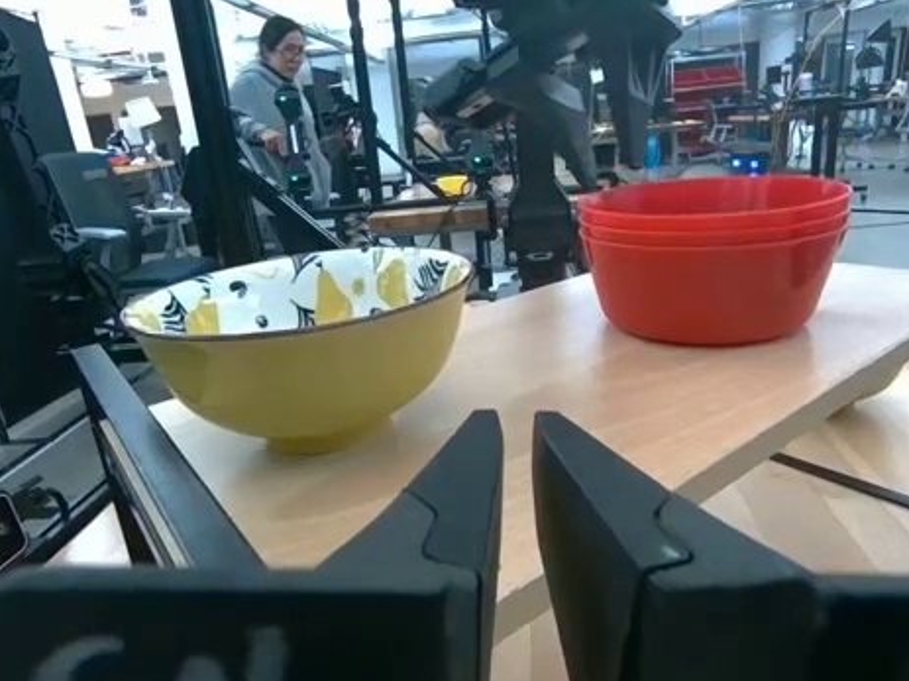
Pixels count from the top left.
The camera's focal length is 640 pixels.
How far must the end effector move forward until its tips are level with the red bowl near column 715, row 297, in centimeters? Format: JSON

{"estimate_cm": 16.0}

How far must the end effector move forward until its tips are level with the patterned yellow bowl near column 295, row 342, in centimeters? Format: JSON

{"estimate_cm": 6.4}

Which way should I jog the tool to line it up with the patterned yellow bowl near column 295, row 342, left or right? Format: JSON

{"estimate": "left"}

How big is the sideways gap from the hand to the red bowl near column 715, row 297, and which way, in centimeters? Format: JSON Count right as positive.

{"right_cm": 9.6}

